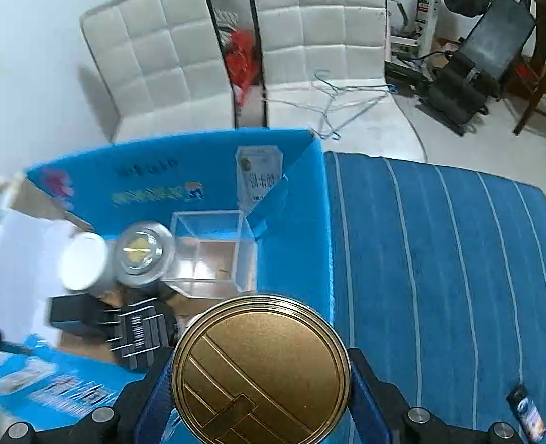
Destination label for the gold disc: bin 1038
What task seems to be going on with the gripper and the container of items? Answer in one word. Sorting
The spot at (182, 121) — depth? 90.3 cm.
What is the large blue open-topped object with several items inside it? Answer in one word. Box
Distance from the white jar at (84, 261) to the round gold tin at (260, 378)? 27.7 cm.
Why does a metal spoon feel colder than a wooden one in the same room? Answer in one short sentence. Metal conducts heat away from your hand faster than wood does.
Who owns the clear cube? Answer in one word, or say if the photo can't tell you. Unknown
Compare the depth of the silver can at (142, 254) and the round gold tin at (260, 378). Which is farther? The silver can.
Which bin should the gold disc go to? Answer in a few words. Bin 1038
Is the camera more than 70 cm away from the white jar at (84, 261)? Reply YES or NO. NO.
